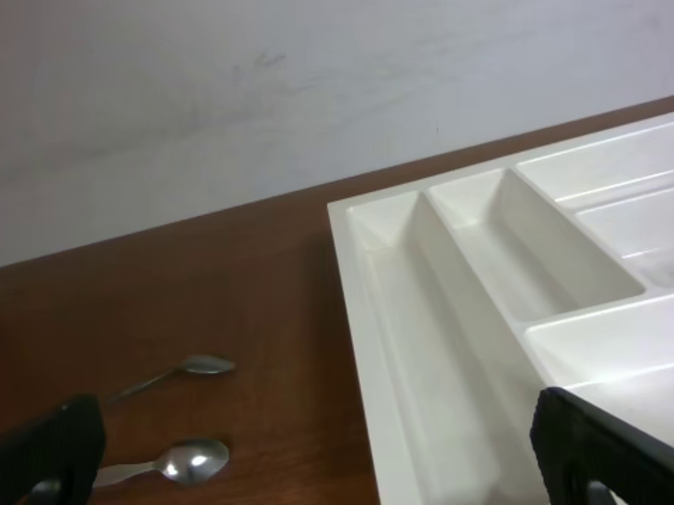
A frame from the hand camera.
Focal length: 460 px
What's the fingertip-to-target distance if the target is the spoon at [194, 460]?
Answer: 223 mm
What's the fingertip-to-target distance if the target is the white container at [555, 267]?
Answer: 319 mm
